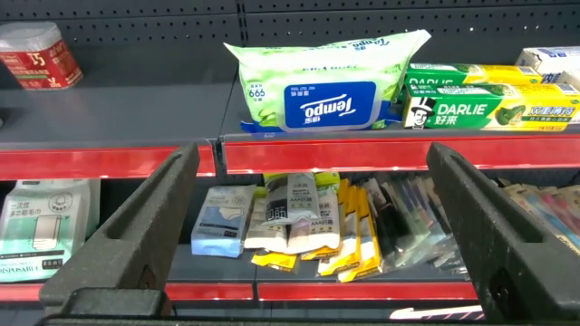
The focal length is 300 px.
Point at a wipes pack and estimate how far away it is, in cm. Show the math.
Location: (326, 81)
Endpoints: (327, 44), (333, 131)
Size in pixels = sqrt((333 - 327)**2 + (131 - 44)**2) = 87 px
Physical size ~ 9.2 cm
Distance = focal length * physical size / size in pixels = 300 * 9.2 / 87 = 31.7 cm
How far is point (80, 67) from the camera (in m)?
0.531
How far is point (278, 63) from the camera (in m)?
0.283
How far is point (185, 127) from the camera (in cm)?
38.8
